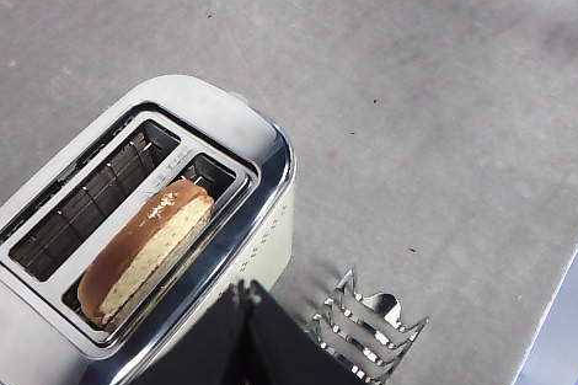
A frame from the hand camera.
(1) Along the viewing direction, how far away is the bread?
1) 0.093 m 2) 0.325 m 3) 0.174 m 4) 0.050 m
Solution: 2)
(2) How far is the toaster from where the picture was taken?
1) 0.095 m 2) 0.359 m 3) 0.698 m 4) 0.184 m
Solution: 2)
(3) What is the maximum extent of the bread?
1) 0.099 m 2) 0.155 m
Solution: 1)
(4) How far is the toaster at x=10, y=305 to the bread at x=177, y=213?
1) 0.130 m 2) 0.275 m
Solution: 1)
